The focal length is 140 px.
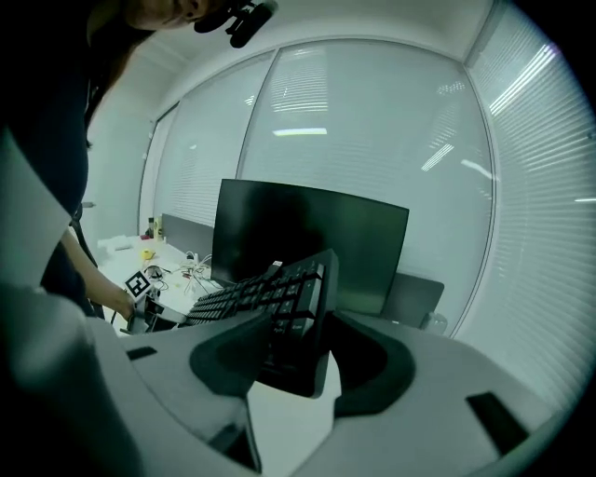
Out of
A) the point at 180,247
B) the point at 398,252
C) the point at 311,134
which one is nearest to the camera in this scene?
the point at 398,252

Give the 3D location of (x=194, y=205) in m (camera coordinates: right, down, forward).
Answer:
(-0.742, -0.248, 0.841)

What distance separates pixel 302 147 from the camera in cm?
57.7

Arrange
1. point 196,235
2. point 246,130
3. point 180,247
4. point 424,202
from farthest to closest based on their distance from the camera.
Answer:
point 180,247 → point 196,235 → point 246,130 → point 424,202

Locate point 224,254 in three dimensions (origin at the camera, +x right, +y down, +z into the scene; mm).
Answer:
(-261, 49, 456)

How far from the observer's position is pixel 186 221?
0.839 metres

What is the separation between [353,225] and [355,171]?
0.275 metres

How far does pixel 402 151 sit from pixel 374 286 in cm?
54.3

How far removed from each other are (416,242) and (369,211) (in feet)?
0.937

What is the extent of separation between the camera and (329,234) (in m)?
0.407

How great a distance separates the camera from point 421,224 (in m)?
0.453

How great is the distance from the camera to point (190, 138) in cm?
84.6

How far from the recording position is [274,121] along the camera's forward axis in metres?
0.607

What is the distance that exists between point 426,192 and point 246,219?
684mm

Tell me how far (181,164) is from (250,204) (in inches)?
43.41

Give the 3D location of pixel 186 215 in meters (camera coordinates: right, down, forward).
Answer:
(-0.845, -0.187, 0.882)

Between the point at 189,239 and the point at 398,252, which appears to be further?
the point at 189,239

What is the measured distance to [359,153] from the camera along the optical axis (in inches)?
19.77

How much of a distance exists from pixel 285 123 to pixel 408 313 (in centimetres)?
102.8

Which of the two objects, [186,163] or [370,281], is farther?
[186,163]

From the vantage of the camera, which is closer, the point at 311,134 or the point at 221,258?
the point at 221,258

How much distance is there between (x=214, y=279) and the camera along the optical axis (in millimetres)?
469

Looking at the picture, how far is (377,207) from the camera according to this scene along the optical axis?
1.255 feet
